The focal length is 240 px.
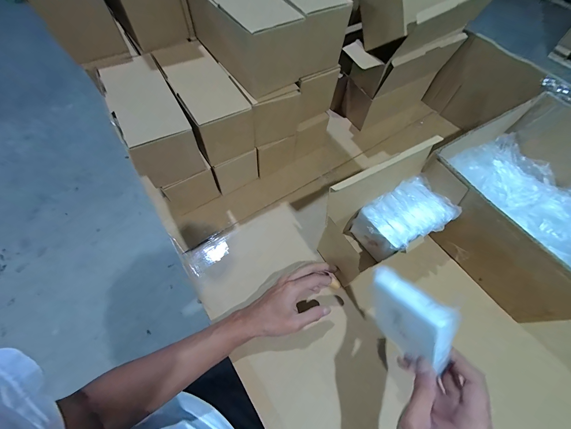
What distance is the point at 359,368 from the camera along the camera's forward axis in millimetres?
391

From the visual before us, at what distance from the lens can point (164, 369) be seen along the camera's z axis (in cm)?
34.5

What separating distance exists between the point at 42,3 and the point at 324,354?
69.2 centimetres

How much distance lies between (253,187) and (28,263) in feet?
4.331

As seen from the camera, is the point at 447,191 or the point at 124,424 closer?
the point at 124,424

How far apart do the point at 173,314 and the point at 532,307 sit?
1.199m

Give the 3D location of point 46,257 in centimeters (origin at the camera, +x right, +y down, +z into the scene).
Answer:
(-117.4, 21.0, 119.9)

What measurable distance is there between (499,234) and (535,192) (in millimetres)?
195

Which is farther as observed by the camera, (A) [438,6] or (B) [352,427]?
(A) [438,6]

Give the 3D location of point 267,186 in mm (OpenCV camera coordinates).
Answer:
(-42, -65, 576)

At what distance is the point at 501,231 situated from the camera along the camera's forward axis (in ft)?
1.227

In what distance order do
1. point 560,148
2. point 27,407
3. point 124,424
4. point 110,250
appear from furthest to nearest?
point 110,250, point 560,148, point 124,424, point 27,407

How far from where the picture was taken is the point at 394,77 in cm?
51.8

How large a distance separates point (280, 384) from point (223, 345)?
114 mm

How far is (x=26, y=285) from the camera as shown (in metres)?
1.143

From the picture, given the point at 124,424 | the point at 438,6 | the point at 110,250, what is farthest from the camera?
the point at 110,250

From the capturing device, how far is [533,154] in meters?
0.550

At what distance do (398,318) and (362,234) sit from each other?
20.3 centimetres

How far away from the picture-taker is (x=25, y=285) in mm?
1143

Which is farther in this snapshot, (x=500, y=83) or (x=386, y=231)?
(x=500, y=83)

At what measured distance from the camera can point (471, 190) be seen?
385 millimetres

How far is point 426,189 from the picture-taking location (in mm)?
444

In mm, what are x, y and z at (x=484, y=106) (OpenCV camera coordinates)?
(498, -271, 611)
